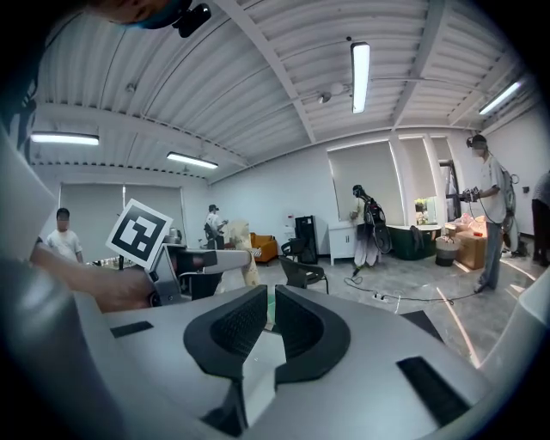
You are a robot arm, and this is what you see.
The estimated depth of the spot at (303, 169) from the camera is 292 cm.
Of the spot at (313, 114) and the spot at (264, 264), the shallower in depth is the spot at (313, 114).
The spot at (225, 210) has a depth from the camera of 396 cm.
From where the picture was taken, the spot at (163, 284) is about 11 cm away.
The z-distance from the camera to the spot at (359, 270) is 187 cm.
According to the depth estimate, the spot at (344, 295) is 140 cm from the camera.
